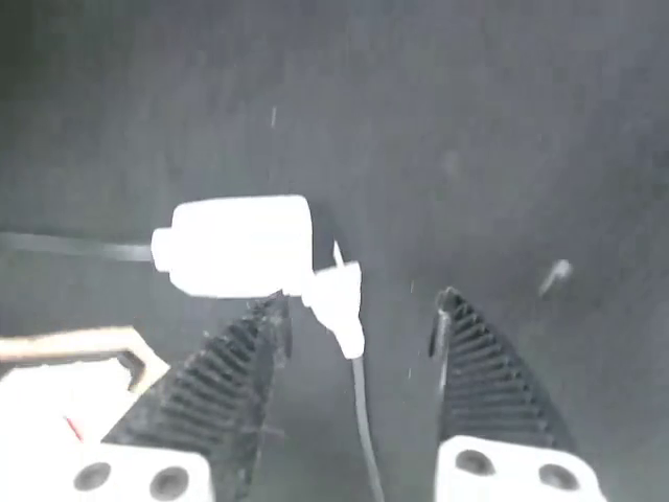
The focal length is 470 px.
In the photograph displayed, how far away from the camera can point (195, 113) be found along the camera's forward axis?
171 mm

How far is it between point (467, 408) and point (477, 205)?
4.53 inches

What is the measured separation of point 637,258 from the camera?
198 millimetres

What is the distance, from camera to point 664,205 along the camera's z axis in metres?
0.19

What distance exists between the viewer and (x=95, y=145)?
0.17m

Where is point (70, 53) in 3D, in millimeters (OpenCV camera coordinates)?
(-88, -65, 162)

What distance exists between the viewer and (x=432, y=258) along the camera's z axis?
7.69 inches

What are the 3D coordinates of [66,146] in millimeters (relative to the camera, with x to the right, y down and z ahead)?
(-96, -36, 174)

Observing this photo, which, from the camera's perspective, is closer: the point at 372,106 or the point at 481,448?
the point at 481,448

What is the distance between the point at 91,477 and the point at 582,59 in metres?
0.19

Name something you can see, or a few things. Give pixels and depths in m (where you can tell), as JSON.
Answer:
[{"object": "white socket block", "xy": [234, 250]}, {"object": "plug", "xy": [336, 297], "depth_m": 0.199}]

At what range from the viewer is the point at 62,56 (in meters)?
0.16

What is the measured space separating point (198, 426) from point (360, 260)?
120 mm

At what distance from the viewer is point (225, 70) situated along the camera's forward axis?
16.6cm

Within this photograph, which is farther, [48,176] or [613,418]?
[613,418]

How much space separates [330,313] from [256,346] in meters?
0.10

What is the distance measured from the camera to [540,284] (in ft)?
0.66
